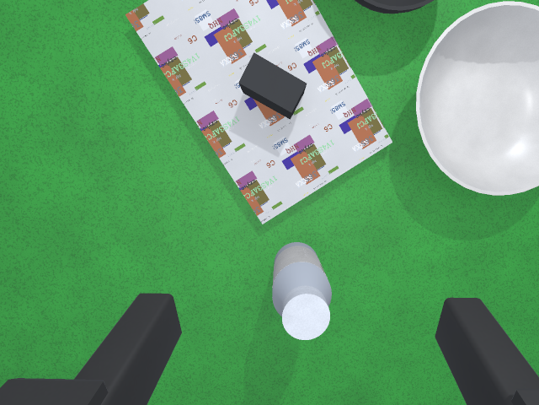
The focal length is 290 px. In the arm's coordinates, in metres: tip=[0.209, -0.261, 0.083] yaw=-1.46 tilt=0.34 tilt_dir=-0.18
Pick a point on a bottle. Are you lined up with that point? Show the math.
Bottle: at (301, 291)
Where the gripper would land: (289, 225)
Offset right in the picture ≈ 0.005 m
Offset up in the picture ≈ -0.023 m
Picture right, in the arm's axes = (cos(yaw), sin(yaw)) = (cos(-1.46), sin(-1.46)) = (0.111, -0.994)
Picture up, in the arm's axes = (-sin(yaw), cos(yaw)) = (0.994, 0.111)
Move = offset right * picture right + offset up * picture up = 0.005 * (0.111, -0.994) + (-0.023) * (0.994, 0.111) = (-0.022, -0.008) m
Goal = tip + move = (0.209, -0.261) + (-0.022, -0.008) = (0.187, -0.269) m
Distance to move = sqrt((-0.022)^2 + (-0.008)^2) = 0.023 m
Lined up (within 0.02 m)? 0.023 >= 0.02, so no
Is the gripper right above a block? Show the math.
Block: at (272, 86)
Where the gripper would land: (289, 225)
Offset right in the picture ≈ -0.015 m
Offset up in the picture ≈ 0.117 m
Picture right, in the arm's axes = (cos(yaw), sin(yaw)) = (cos(-1.46), sin(-1.46)) = (0.111, -0.994)
Picture up, in the arm's axes = (-sin(yaw), cos(yaw)) = (0.994, 0.111)
Move = offset right * picture right + offset up * picture up = -0.015 * (0.111, -0.994) + 0.117 * (0.994, 0.111) = (0.115, 0.028) m
Goal = tip + move = (0.209, -0.261) + (0.115, 0.028) = (0.324, -0.233) m
Distance to move = sqrt(0.115^2 + 0.028^2) = 0.118 m
Lined up (within 0.02 m)? 0.118 >= 0.02, so no
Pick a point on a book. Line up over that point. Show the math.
Book: at (247, 126)
Where the gripper would land: (289, 225)
Offset right in the picture ≈ -0.037 m
Offset up in the picture ≈ 0.091 m
Picture right, in the arm's axes = (cos(yaw), sin(yaw)) = (cos(-1.46), sin(-1.46)) = (0.111, -0.994)
Picture up, in the arm's axes = (-sin(yaw), cos(yaw)) = (0.994, 0.111)
Move = offset right * picture right + offset up * picture up = -0.037 * (0.111, -0.994) + 0.091 * (0.994, 0.111) = (0.086, 0.047) m
Goal = tip + move = (0.209, -0.261) + (0.086, 0.047) = (0.295, -0.214) m
Distance to move = sqrt(0.086^2 + 0.047^2) = 0.098 m
Already lined up (within 0.02 m)? 0.098 >= 0.02, so no
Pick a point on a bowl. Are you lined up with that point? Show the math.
Bowl: at (504, 98)
Where the gripper would land: (289, 225)
Offset right in the picture ≈ 0.207 m
Offset up in the picture ≈ 0.123 m
Picture right, in the arm's axes = (cos(yaw), sin(yaw)) = (cos(-1.46), sin(-1.46)) = (0.111, -0.994)
Picture up, in the arm's axes = (-sin(yaw), cos(yaw)) = (0.994, 0.111)
Move = offset right * picture right + offset up * picture up = 0.207 * (0.111, -0.994) + 0.123 * (0.994, 0.111) = (0.145, -0.192) m
Goal = tip + move = (0.209, -0.261) + (0.145, -0.192) = (0.354, -0.453) m
Distance to move = sqrt(0.145^2 + (-0.192)^2) = 0.241 m
Lined up (within 0.02 m)? 0.241 >= 0.02, so no
